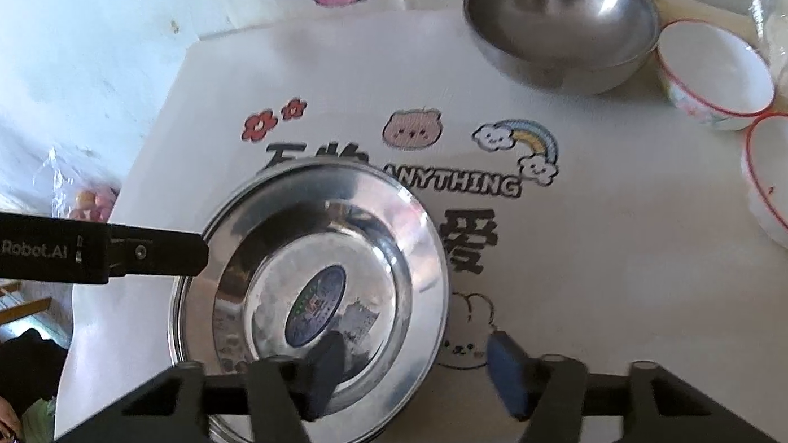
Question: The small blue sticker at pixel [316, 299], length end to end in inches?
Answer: 2.1 inches

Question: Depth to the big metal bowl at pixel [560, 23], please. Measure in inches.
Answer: 9.6 inches

